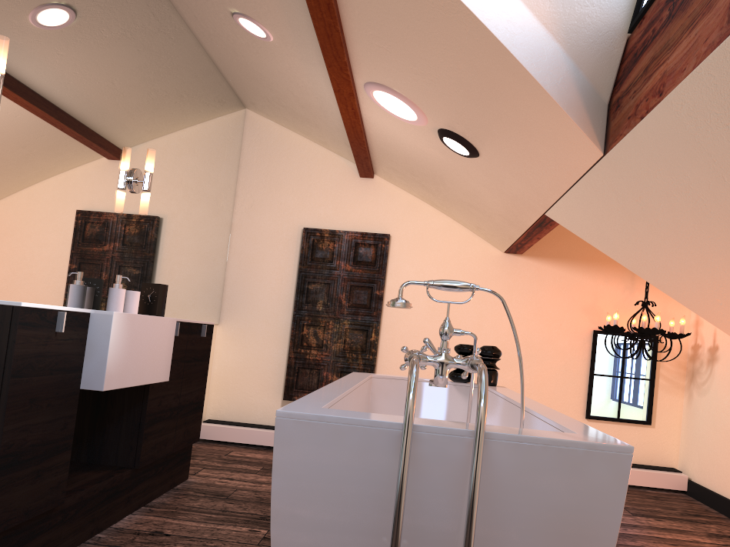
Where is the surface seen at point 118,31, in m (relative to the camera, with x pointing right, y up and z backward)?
(-1.11, 1.09, -3.12)

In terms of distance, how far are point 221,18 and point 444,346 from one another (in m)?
2.49

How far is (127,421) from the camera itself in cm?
285

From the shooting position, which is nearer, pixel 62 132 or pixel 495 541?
pixel 495 541

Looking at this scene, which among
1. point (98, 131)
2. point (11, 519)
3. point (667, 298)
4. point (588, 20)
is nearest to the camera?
point (11, 519)

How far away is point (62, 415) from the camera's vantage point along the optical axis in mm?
2145

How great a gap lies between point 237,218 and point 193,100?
121cm

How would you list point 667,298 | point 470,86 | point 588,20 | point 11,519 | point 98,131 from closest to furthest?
1. point 11,519
2. point 588,20
3. point 470,86
4. point 98,131
5. point 667,298

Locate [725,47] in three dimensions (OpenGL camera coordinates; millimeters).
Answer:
(794, 497, -1541)

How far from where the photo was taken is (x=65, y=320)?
211 cm

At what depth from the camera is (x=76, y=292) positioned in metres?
2.89

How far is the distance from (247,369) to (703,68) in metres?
3.96

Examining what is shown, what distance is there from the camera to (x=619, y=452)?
149 cm

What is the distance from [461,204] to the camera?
4457 mm

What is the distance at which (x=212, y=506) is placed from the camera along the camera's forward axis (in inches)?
122

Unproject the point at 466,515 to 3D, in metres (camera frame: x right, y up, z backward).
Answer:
(0.22, -0.53, -1.48)

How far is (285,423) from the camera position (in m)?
1.55

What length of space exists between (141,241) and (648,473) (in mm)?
3558

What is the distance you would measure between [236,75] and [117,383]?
2.72 metres

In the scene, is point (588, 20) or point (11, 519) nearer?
point (11, 519)

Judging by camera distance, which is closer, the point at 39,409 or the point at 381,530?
the point at 381,530

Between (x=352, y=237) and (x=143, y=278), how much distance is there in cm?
183

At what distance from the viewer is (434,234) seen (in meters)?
5.06
